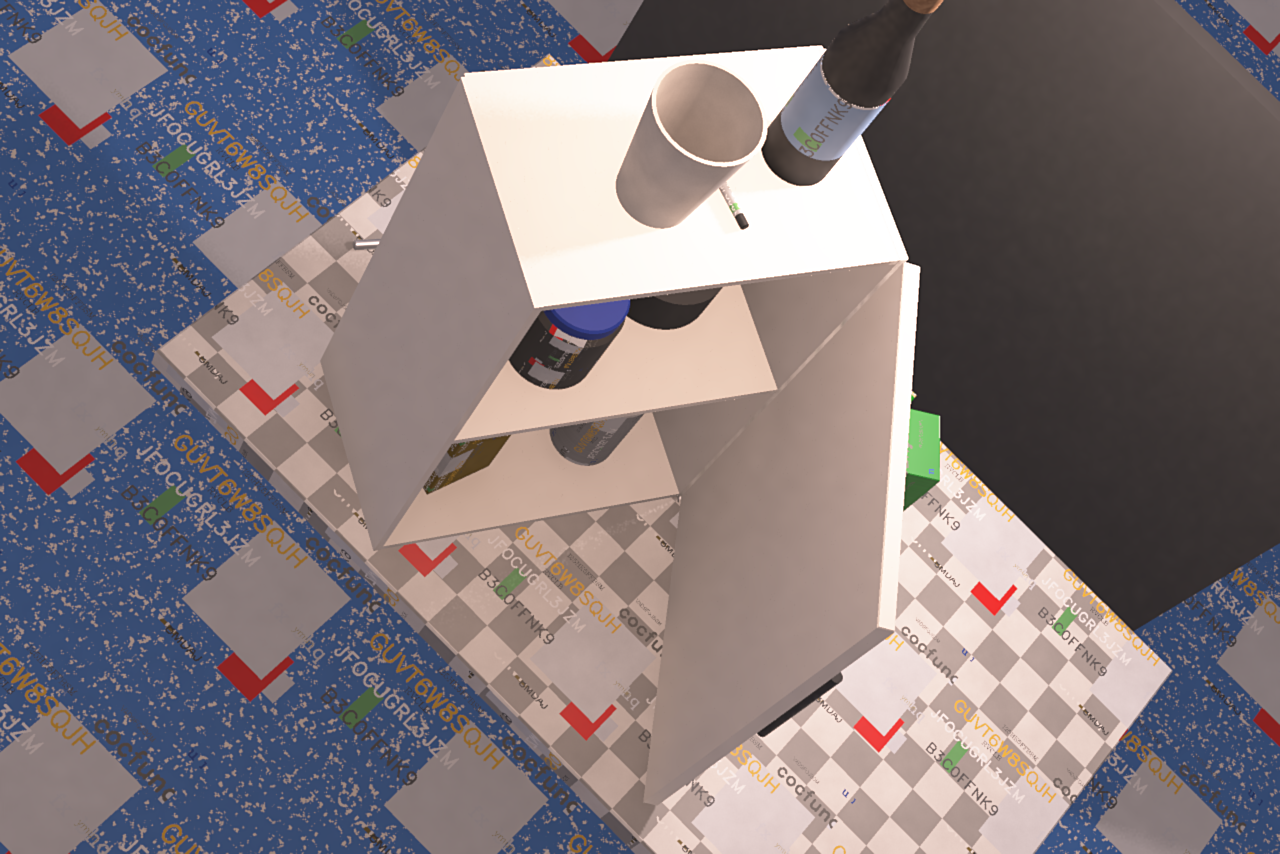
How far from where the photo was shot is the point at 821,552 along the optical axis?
5.438ft

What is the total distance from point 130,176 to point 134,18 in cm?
27.0

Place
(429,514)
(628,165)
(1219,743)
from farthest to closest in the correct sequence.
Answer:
(1219,743), (429,514), (628,165)

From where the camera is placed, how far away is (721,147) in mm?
1566

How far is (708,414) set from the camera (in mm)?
1984

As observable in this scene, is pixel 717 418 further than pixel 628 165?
Yes

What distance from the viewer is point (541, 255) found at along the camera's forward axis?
154.1 centimetres

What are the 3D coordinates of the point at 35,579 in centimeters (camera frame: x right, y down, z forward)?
(-77.5, 19.6, 270.6)

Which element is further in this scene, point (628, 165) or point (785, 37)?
point (785, 37)

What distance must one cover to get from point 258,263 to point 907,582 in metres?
1.263

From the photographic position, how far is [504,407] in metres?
1.756

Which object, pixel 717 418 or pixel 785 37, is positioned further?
pixel 785 37

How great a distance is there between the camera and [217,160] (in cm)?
305.3

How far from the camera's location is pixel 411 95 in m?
3.218

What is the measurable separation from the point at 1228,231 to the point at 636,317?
0.657 metres

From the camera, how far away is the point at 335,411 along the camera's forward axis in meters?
1.974

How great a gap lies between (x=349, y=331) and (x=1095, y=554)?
1049mm

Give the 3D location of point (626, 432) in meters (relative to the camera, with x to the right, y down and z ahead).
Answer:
(-0.013, 0.005, 1.980)

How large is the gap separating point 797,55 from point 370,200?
1.814 feet

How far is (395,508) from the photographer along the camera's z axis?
186.0 centimetres

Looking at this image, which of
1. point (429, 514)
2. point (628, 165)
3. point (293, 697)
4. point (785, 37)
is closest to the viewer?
point (628, 165)

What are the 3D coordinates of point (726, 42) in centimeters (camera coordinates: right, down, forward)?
(9.9, -43.8, 240.5)

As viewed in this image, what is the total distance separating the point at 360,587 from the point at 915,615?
0.994m
